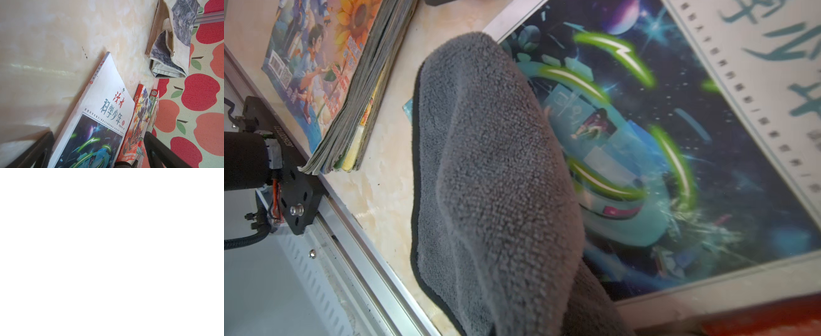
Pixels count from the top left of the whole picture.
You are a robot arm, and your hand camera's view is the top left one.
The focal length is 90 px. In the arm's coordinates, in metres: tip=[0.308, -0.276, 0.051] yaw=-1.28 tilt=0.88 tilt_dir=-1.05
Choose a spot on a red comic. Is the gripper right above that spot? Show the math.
Red comic: pixel (137, 123)
Where the gripper would land: (80, 122)
Gap right in the picture ≈ 0.208 m
Gap up in the picture ≈ -0.125 m
Picture right, in the arm's axes = (cos(yaw), sin(yaw)) = (cos(-1.28), sin(-1.28)) = (0.287, -0.958)
Picture up, in the arm's axes = (-sin(yaw), cos(yaw)) = (0.958, 0.287)
Move = gap right * picture right + gap up * picture up = 0.208 * (0.287, -0.958) + (-0.125) * (0.958, 0.287) = (-0.060, -0.235) m
Goal = tip + move = (0.308, -0.276) + (-0.060, -0.235) = (0.248, -0.511) m
Length of the move = sqrt((-0.060)^2 + (-0.235)^2) = 0.243 m
Lined up (within 0.02 m)? 0.243 >= 0.02, so no
